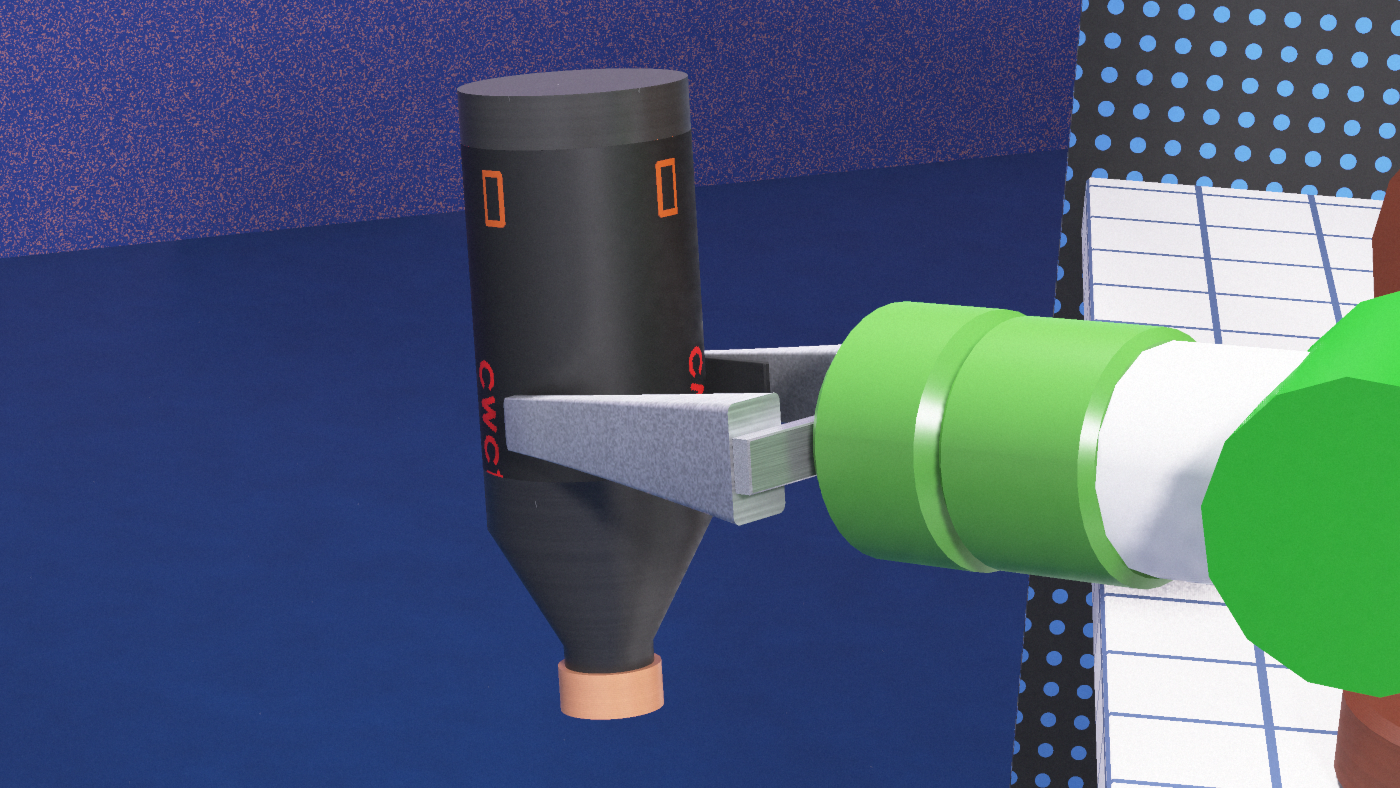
Operator: What's nearer the camera in this picture, the spot at [1378, 784] or the spot at [577, 271]?
Options: the spot at [1378, 784] | the spot at [577, 271]
Robot: the spot at [577, 271]
Operator: Distance, the spot at [508, 483] to the bottle at [585, 325]?
Options: 0.6 cm | 5.3 cm | 2.5 cm | 1.2 cm
Robot: 5.3 cm
Operator: Is the spot at [1079, 459] nearer than 70 cm to the camera or not?
Options: Yes | No
Robot: No
Operator: I'd like the distance from the camera to the spot at [508, 483].
Options: 192.1 cm | 114.2 cm
Robot: 114.2 cm
